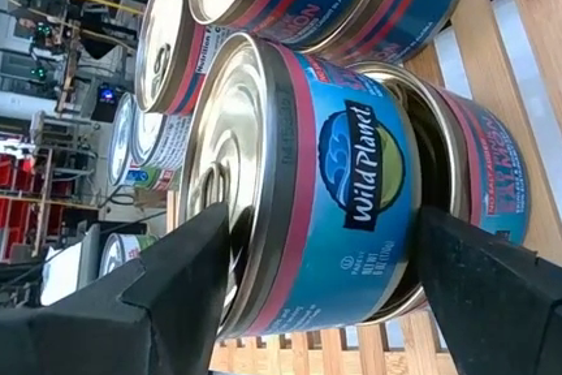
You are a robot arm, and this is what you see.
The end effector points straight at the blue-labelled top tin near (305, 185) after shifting 0.006 metres left and 0.016 metres up.
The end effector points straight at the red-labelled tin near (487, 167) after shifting 0.050 metres right and 0.007 metres up.
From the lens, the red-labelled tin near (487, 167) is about 0.124 metres away.
